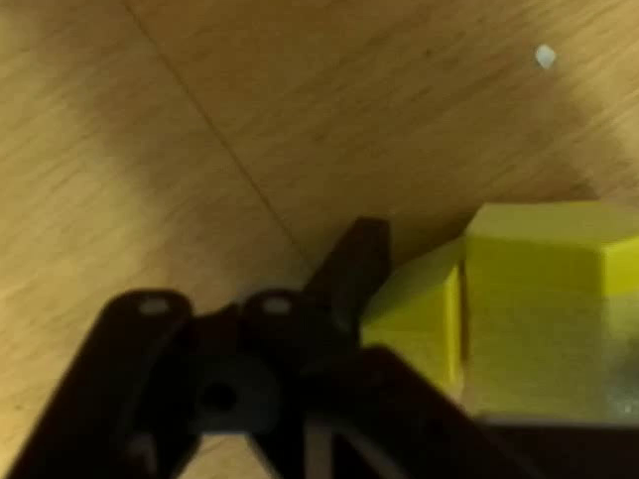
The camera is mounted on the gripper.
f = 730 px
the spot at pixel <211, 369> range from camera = 11.5 cm.
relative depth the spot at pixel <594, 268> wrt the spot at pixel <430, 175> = -2.9 cm.
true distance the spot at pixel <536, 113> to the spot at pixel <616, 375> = 5.7 cm.
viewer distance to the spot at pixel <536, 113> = 15.4 cm.
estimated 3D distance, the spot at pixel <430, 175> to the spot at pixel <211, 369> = 6.7 cm.
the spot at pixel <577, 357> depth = 13.2 cm.
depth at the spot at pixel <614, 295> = 12.8 cm.
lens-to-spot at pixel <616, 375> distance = 13.1 cm.
